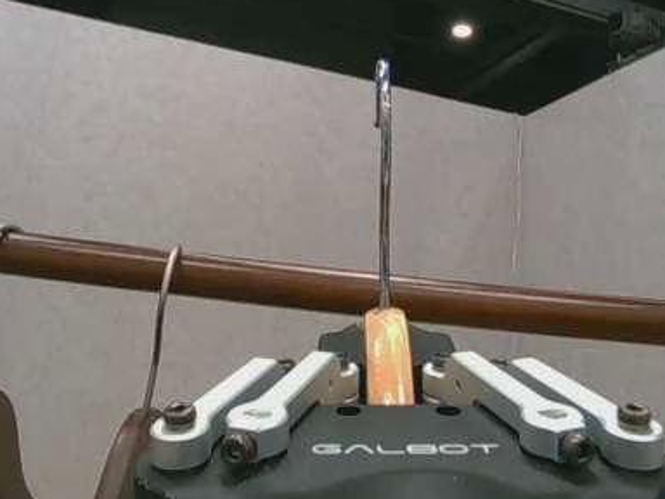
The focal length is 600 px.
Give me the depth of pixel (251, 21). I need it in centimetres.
344.3 centimetres.
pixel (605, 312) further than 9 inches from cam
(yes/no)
Yes.
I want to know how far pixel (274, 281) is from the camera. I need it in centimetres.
34.1 centimetres.
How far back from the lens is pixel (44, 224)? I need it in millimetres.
1278 millimetres.
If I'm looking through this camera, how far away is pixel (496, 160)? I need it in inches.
43.1 inches.
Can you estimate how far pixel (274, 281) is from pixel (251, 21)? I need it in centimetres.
341.8 centimetres.
